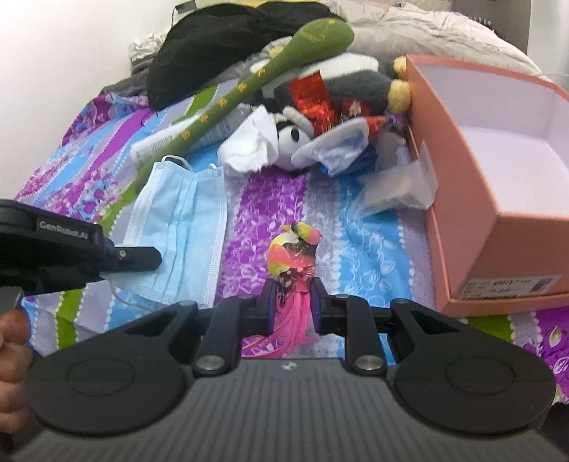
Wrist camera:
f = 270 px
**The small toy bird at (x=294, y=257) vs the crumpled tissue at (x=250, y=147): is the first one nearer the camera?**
yes

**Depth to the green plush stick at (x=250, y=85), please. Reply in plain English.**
The green plush stick at (x=250, y=85) appears at a camera distance of 37 centimetres.

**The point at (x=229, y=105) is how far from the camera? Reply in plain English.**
The depth of the point at (x=229, y=105) is 37 centimetres.

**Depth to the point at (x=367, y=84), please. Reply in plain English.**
From the viewpoint of this photo, the point at (x=367, y=84) is 31 centimetres away.

